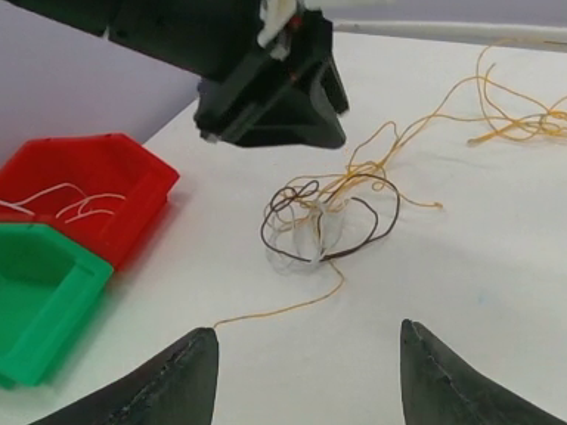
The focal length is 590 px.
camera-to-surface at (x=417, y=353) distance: 12 cm
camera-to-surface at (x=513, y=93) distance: 53 cm
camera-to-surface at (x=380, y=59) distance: 66 cm
